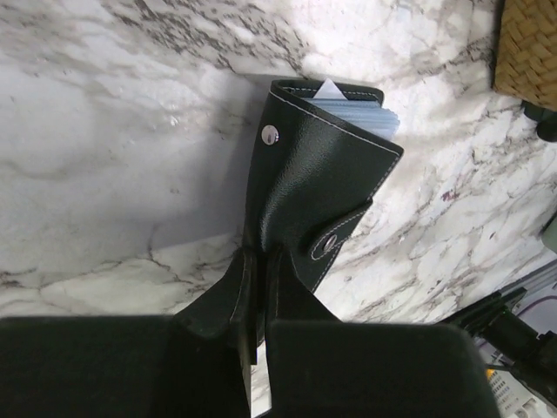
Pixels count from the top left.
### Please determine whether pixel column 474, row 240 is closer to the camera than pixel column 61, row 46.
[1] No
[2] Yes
1

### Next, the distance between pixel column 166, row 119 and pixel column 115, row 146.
19mm

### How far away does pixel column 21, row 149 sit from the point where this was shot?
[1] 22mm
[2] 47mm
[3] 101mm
3

